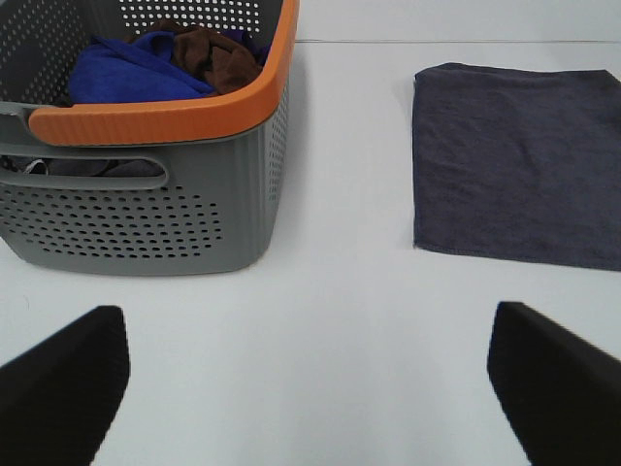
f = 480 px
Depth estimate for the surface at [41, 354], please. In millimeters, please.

91 mm

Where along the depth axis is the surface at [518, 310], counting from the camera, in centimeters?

11.1 cm

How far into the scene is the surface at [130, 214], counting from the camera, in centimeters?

35.1 cm

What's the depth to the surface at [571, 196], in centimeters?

50.6 cm

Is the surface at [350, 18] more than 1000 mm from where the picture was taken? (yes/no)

no

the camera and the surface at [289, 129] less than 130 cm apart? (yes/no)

yes

